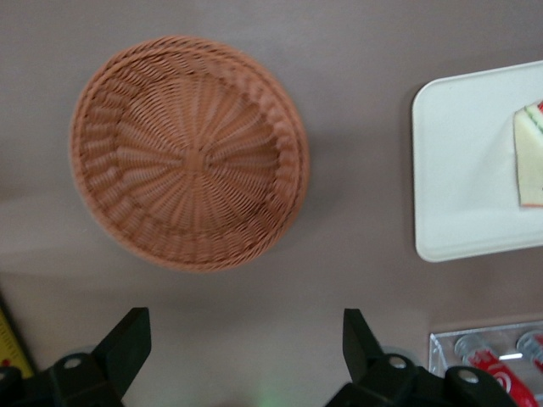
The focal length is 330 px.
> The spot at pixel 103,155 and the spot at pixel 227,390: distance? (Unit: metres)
0.469 metres
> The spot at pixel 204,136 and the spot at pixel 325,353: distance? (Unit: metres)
0.422 metres
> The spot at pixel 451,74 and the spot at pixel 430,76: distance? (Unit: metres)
0.027 metres
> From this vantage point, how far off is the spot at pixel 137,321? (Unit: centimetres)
13.3 centimetres
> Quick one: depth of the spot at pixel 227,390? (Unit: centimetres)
61.1 centimetres
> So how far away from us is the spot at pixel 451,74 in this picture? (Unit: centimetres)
42.1 centimetres
